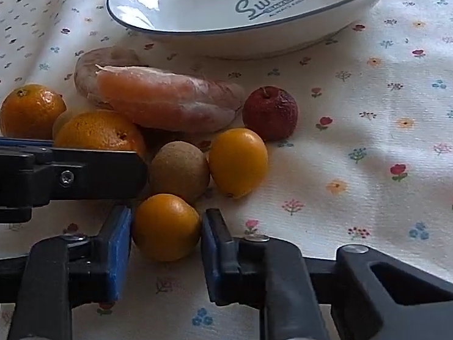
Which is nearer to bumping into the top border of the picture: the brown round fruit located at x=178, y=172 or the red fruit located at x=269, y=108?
the red fruit

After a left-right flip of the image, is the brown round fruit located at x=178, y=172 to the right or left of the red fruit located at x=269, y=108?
right

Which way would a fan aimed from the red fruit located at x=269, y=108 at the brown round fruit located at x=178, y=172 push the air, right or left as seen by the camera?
left

